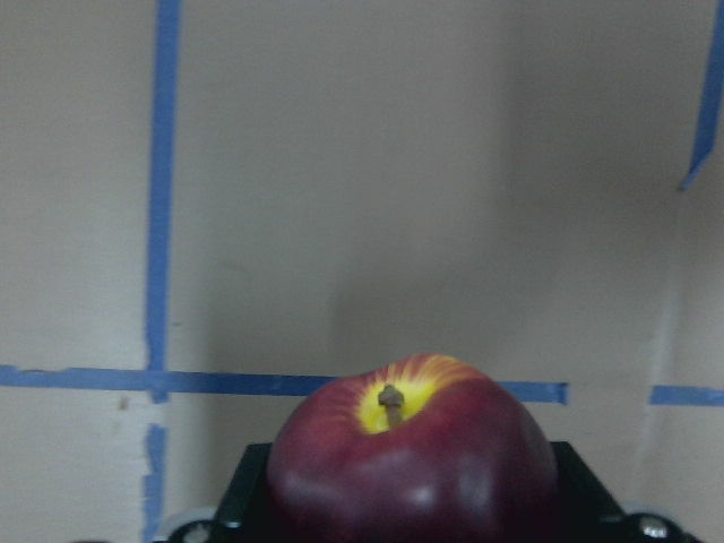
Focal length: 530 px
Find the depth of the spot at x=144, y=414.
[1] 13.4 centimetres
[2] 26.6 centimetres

2

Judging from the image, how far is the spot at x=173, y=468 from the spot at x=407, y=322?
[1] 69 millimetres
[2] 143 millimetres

2

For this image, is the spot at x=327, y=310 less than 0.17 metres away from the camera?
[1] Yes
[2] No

2

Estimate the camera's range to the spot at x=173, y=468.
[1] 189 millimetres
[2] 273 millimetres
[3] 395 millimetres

2

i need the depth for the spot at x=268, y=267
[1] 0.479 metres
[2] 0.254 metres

2

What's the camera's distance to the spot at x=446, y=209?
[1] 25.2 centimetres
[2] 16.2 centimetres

1

